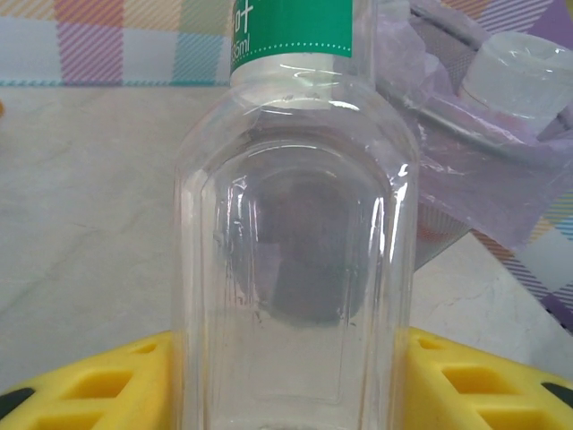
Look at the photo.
Which has more distance from the camera: point column 56, row 20 or point column 320, row 336?
Looks like point column 56, row 20.
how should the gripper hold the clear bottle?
gently, so the thin plastic doesn't get crushed
Okay, point column 107, row 71 versus point column 529, row 47: which one's closer to the camera?
Point column 529, row 47, I think.
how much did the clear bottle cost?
i can't tell the bottle's price from a photo.
What's the distance from my viewpoint to the pale round cap @ column 528, row 72? Round it.
It's about 18 centimeters away.
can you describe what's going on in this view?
a clear plastic bottle sits right in front of the camera, between two yellow gripper fingers. behind it there's a pale surface, some checkered patterned material and a thin, see-through purplish plastic bag on the right.
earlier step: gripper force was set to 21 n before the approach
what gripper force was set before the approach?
21 n
